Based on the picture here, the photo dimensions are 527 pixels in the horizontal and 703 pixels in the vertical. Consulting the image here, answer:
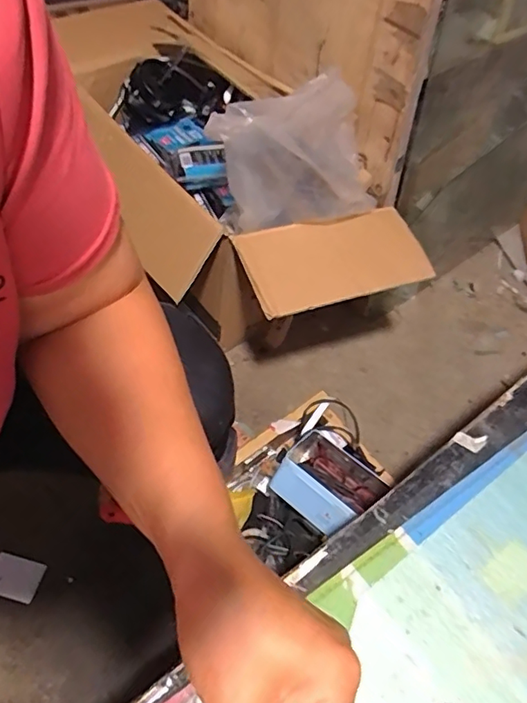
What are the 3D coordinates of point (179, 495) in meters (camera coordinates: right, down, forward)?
(-0.043, 0.073, 0.267)

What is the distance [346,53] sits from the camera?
2.347ft

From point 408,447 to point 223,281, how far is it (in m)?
0.412

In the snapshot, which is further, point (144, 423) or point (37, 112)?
point (144, 423)

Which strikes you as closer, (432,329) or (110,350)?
(110,350)

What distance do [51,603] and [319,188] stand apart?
0.649 meters

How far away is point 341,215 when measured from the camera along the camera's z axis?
2.348 feet

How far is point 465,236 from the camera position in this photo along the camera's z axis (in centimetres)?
108.0

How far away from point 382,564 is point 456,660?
0.094 metres

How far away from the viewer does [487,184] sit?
3.437ft

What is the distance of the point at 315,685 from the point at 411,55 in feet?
2.239

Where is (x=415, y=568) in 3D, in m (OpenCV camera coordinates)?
(0.141, 0.201, 0.486)

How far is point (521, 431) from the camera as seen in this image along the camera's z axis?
1.913 ft

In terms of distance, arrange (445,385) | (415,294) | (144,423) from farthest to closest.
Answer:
(415,294), (445,385), (144,423)

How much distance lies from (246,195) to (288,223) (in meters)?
0.104

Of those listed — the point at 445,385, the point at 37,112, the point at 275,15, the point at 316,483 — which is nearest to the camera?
the point at 37,112

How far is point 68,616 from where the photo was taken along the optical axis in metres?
0.698

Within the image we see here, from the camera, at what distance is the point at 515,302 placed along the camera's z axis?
1.081m

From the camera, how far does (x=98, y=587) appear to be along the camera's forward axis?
0.717 m

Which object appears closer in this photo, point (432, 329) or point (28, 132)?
point (28, 132)

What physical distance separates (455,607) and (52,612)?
1.711 ft

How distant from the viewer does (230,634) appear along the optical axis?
230 mm

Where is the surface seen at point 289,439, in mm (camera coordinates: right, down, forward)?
(39, 131, 787)
